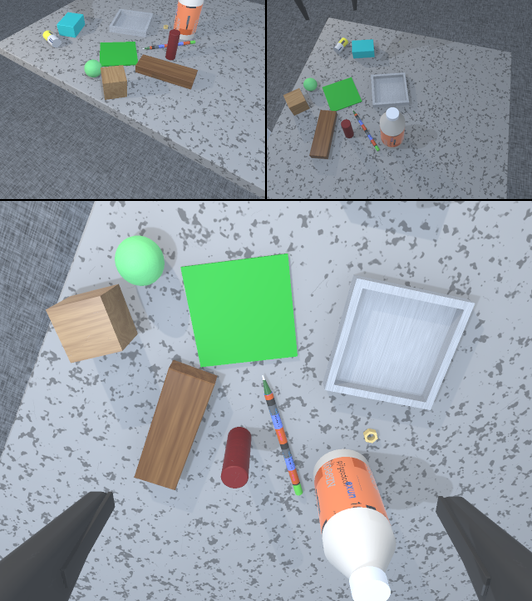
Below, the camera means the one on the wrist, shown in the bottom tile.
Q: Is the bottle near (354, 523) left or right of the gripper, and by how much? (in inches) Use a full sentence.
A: Compared with the fingertips, the bottle near (354, 523) sits off to the side by 2.7 inches to the right.
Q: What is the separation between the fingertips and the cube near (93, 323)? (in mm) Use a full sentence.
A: The Euclidean distance from the gripper fingertips to the cube near (93, 323) is 286 millimetres.
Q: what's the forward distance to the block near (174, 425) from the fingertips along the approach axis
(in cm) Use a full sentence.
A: For the fingertips to be even with the block near (174, 425), the arm must advance 27.6 centimetres.
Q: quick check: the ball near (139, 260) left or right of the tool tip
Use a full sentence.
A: Relative to the end effector, the ball near (139, 260) falls on the left.
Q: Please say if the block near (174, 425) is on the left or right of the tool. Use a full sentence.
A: With respect to the fingers, the block near (174, 425) is located on the left.
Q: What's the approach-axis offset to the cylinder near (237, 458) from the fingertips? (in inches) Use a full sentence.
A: Depth-wise, along the approach, the cylinder near (237, 458) lies in front of the fingers by 9.5 inches.
